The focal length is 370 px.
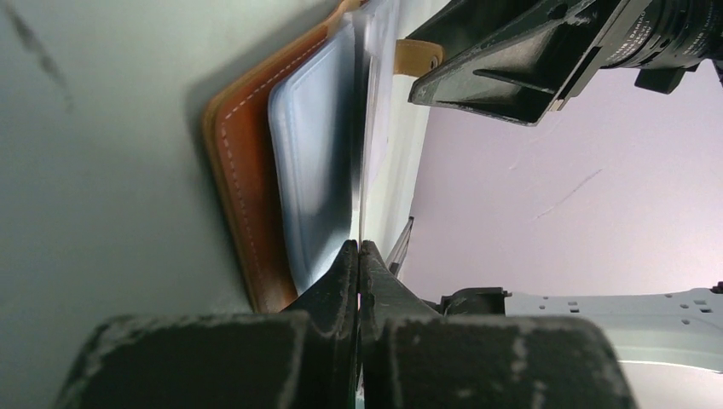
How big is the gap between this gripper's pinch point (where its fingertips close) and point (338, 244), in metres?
0.015

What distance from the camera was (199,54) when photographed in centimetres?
7.2

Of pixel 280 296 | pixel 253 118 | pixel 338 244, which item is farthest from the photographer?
pixel 338 244

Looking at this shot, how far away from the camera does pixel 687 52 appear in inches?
9.04

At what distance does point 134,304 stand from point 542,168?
69.4 centimetres

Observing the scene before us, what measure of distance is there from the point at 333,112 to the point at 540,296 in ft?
1.203

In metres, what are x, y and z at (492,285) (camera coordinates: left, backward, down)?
(-0.254, -0.721, 0.156)

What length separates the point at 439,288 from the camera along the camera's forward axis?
2.466ft

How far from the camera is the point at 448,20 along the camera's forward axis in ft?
0.711

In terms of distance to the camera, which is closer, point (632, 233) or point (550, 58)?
point (550, 58)

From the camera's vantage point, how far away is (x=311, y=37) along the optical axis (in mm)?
109

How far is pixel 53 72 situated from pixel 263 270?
72mm

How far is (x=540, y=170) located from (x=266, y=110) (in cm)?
66.1

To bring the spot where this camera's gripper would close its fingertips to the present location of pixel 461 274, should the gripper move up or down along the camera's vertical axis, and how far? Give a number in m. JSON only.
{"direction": "down", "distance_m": 0.120}

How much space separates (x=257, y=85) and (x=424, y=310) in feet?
0.209

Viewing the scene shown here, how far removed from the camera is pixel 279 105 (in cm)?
8.7

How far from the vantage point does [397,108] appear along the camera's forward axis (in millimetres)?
302

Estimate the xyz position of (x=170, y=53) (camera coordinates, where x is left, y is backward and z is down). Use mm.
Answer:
(35, -65, -27)

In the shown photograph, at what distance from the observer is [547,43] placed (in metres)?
0.199

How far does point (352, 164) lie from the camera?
0.530 feet

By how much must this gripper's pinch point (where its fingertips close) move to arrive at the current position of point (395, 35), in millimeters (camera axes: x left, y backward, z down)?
(-20, -59, -115)

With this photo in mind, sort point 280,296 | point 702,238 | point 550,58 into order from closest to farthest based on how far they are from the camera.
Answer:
point 280,296
point 550,58
point 702,238

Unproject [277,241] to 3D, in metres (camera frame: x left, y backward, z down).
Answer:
(0.027, -0.115, 0.011)

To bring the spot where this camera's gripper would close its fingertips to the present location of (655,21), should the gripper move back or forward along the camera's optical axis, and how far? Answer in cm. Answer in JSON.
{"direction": "forward", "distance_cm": 5.7}

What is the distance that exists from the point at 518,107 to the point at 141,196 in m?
0.216

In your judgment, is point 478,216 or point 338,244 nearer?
point 338,244
